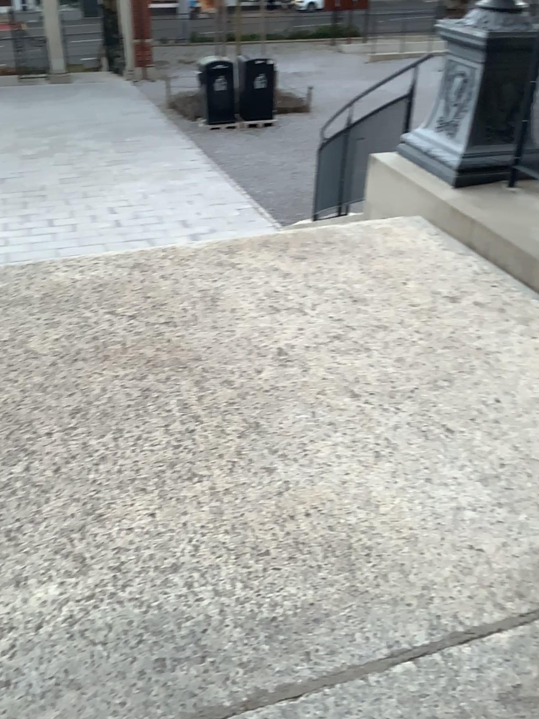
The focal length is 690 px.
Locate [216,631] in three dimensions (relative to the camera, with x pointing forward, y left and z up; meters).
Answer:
(1.60, 0.12, -0.62)

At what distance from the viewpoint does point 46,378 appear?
96.5 inches

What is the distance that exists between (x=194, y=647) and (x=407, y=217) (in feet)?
9.61

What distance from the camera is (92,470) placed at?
2046mm

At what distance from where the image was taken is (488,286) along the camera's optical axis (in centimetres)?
316

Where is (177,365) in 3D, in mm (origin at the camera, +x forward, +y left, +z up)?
(2544, 339, -21)

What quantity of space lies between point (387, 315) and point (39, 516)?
1629 mm

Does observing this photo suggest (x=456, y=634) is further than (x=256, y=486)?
No

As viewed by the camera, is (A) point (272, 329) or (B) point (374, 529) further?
(A) point (272, 329)

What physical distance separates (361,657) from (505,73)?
3118 mm

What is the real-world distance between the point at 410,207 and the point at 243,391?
201 cm

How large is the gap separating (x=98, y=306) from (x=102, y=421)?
827 millimetres

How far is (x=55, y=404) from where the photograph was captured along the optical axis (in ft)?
7.60

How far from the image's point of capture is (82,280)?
124 inches

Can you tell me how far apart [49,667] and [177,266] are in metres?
2.08

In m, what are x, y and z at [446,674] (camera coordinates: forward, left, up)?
(1.52, -0.38, -0.68)

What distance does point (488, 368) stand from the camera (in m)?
2.57

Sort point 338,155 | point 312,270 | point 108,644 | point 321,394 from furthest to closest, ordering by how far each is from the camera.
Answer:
point 338,155
point 312,270
point 321,394
point 108,644

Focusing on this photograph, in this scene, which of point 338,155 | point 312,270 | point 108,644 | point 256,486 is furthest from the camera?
point 338,155

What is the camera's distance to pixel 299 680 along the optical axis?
4.94ft

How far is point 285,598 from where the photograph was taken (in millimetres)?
1679

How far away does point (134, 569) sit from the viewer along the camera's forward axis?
174 cm

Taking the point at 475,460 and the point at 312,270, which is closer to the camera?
the point at 475,460
